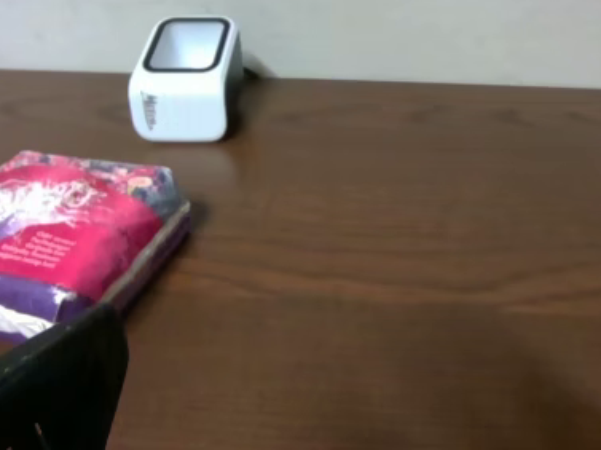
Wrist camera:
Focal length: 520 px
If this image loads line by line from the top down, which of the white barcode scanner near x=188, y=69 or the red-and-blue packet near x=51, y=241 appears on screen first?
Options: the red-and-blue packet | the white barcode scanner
the white barcode scanner
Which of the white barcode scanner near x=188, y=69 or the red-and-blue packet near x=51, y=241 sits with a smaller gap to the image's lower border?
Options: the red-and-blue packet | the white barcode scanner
the red-and-blue packet
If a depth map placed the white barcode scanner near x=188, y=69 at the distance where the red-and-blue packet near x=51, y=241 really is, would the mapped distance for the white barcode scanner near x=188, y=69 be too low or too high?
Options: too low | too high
too low
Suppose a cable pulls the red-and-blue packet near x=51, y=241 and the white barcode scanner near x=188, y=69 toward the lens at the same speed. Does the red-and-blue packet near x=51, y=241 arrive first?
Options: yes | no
yes
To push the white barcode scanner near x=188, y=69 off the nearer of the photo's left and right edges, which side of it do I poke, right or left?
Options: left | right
right
